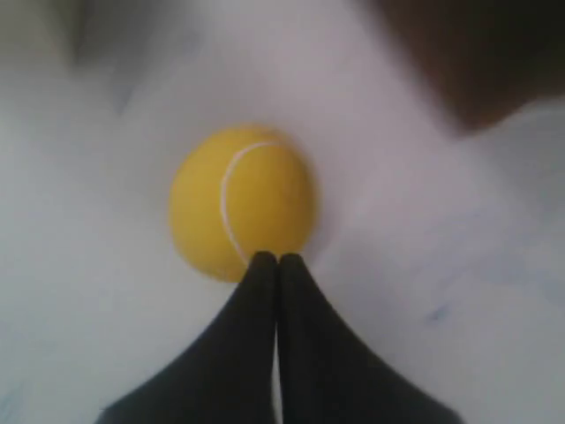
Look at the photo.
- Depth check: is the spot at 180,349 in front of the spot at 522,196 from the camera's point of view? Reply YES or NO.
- YES
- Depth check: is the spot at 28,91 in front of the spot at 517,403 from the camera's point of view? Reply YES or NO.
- YES
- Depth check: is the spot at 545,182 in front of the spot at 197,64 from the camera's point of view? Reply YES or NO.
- NO
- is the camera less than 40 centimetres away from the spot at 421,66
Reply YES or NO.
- YES
